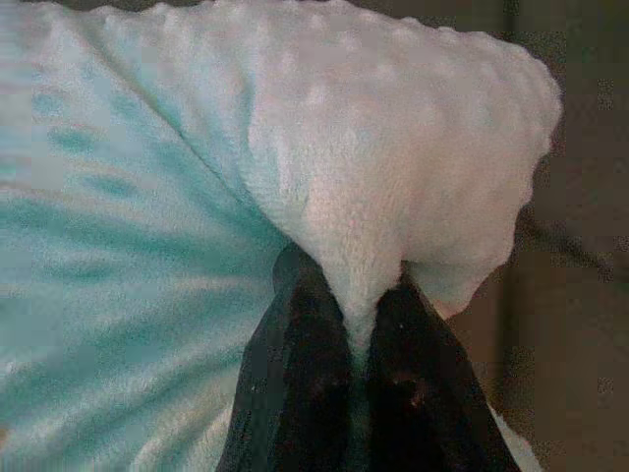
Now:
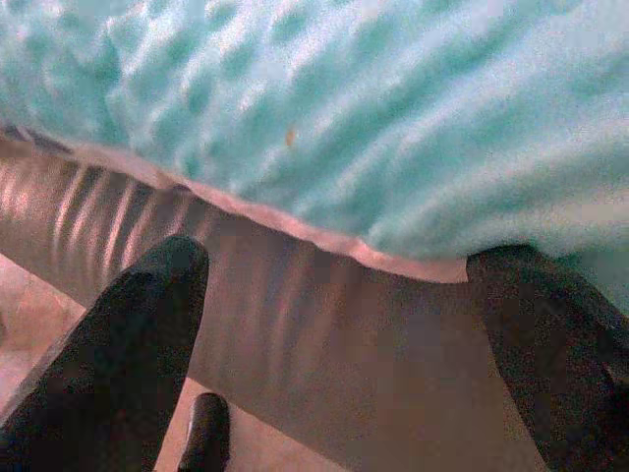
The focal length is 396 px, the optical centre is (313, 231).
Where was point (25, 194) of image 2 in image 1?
out of view
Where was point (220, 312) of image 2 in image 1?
out of view
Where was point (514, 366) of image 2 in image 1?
on the gripper
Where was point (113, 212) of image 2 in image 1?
out of view
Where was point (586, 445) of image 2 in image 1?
on the gripper
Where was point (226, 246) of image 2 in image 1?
out of view
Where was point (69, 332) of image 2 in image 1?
on the gripper
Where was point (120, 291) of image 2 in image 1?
on the gripper
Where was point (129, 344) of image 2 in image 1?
on the gripper
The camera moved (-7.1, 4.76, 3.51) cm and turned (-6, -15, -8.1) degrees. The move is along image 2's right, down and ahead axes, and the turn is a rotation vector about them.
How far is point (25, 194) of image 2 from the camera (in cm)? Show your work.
Same point in image 1: out of view, so can't triangulate
Estimated depth ≈ 26.6 cm
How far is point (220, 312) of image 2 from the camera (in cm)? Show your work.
Same point in image 1: out of view, so can't triangulate
Estimated depth ≈ 20.5 cm
